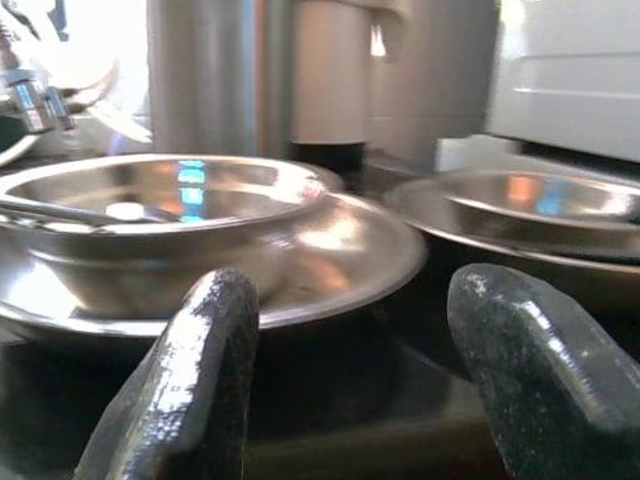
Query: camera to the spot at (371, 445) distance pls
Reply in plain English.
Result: The depth at the spot at (371, 445) is 6.0 inches.
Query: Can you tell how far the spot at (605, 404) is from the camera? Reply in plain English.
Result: By my estimate, the spot at (605, 404) is 2.4 inches from the camera.
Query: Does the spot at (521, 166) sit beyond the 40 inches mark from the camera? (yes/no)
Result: No
